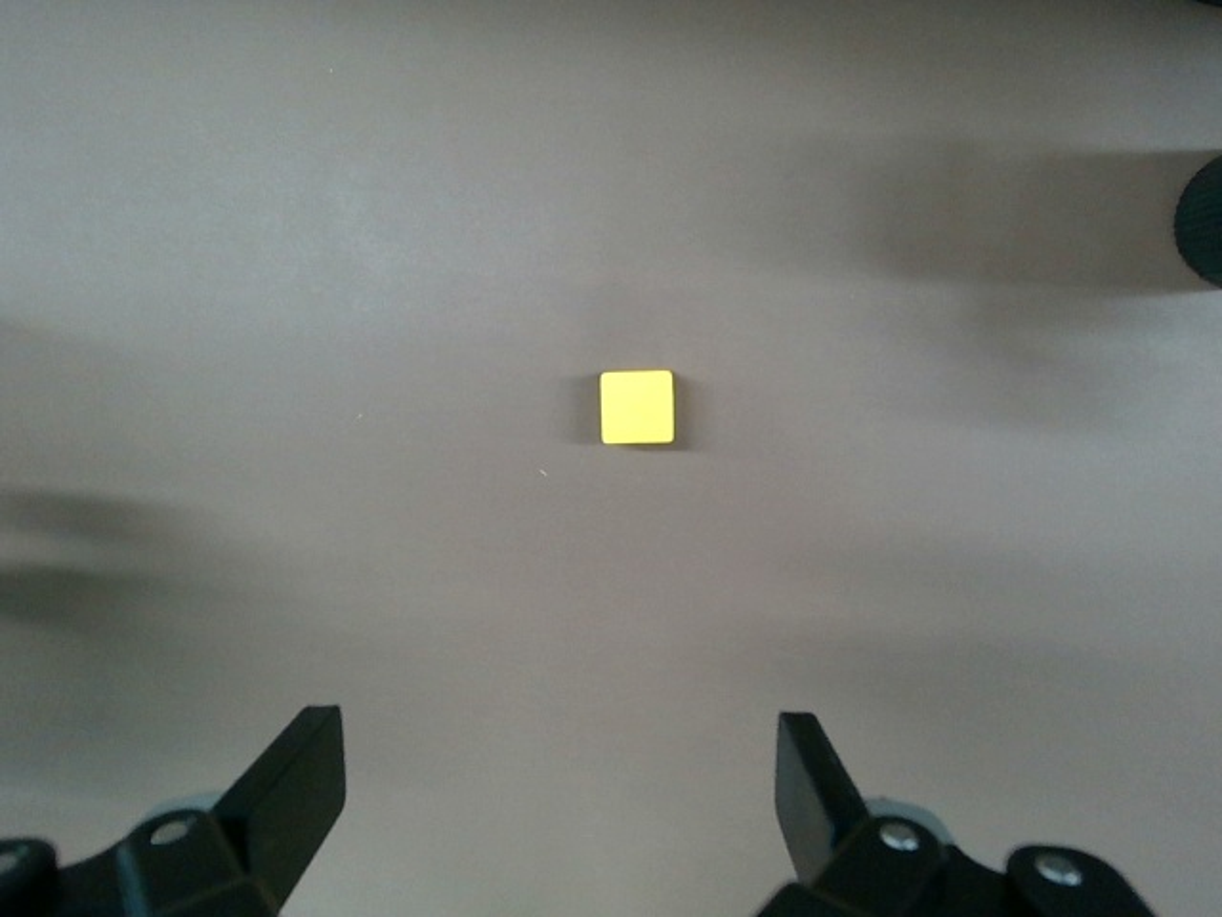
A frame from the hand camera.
The z-distance from the camera to the yellow block is 509 mm.
The estimated width of the yellow block is 49 mm.
